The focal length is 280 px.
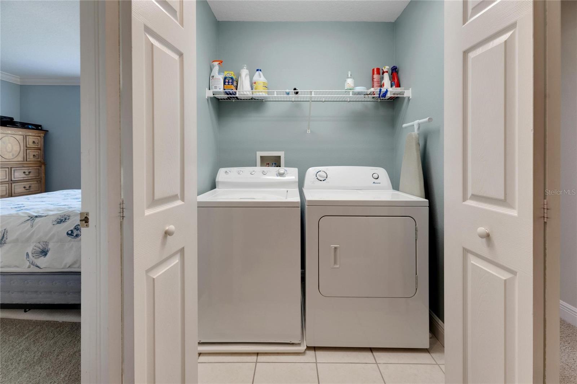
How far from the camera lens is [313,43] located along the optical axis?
2.44 metres

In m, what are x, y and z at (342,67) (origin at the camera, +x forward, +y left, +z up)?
(2.45, -0.48, 1.11)

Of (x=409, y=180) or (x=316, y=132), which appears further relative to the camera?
(x=316, y=132)

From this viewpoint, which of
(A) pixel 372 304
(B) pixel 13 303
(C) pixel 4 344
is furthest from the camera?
(A) pixel 372 304

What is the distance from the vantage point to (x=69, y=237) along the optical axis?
4.35 ft

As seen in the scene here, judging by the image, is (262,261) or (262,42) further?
(262,42)

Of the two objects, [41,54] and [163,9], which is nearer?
[163,9]

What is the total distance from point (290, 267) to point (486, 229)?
1030 mm

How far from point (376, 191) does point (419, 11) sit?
1.33m

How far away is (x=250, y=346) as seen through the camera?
5.49ft

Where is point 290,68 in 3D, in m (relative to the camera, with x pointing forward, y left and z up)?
(2.46, -0.02, 1.10)

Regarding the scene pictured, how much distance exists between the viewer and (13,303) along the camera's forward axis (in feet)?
3.36

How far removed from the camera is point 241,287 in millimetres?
1653

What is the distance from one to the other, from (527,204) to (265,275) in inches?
50.3

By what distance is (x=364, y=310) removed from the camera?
5.40ft

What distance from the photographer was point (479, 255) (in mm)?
942

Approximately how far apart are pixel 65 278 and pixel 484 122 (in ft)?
5.74

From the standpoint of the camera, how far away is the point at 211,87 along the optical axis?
2201 millimetres

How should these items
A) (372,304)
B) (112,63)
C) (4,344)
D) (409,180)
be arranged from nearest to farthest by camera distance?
1. (112,63)
2. (4,344)
3. (372,304)
4. (409,180)

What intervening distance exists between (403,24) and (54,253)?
9.22 feet

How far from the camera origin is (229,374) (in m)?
1.50

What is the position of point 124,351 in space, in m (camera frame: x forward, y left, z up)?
(0.74, 0.44, -0.43)

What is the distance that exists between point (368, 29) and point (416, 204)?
1708 mm
